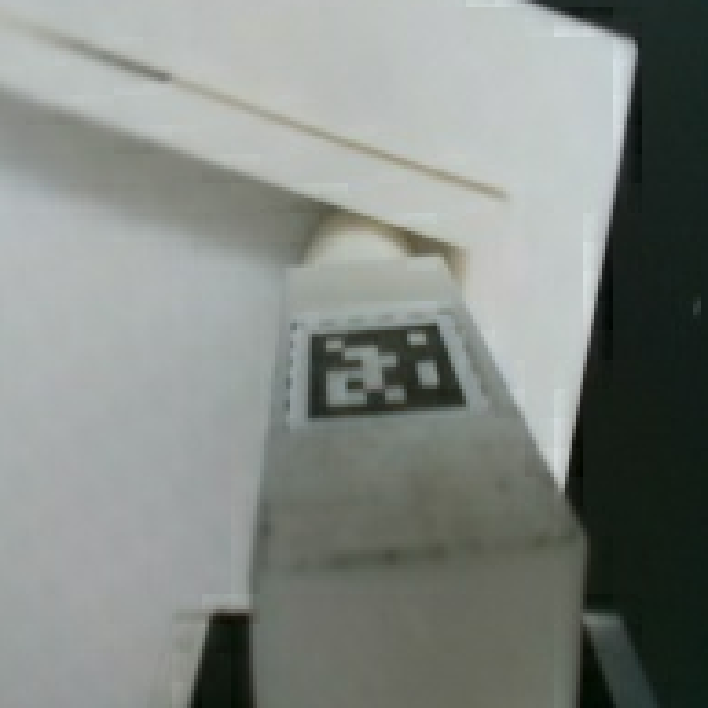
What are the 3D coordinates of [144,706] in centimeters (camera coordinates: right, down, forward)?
(-6.0, 5.7, 16.7)

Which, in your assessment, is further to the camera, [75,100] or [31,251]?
[31,251]

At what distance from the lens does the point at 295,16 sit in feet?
0.37

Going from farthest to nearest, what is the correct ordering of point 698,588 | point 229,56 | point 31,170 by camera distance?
point 698,588, point 31,170, point 229,56

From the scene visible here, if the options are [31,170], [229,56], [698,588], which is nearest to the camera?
[229,56]

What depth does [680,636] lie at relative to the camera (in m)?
0.17

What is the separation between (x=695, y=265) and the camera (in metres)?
0.15

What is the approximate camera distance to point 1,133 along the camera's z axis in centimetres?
14.1

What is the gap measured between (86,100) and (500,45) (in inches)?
3.24

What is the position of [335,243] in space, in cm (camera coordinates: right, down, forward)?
(-0.4, -1.4, 12.6)

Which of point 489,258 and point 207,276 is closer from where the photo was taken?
point 489,258

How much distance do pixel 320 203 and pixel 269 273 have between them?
0.65 inches

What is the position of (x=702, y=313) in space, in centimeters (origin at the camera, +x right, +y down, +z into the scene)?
(9.1, -0.6, 15.2)

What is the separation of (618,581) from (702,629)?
0.03 meters

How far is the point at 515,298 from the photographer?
0.399ft

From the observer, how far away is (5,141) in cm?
14.1

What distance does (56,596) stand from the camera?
16.2cm

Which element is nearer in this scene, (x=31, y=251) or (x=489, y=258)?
(x=489, y=258)

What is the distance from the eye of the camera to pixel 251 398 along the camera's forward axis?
15.2cm

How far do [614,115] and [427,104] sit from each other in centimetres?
3.8

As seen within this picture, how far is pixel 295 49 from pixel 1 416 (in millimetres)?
100

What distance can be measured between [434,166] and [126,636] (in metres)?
0.11

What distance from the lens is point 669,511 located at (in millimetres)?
161
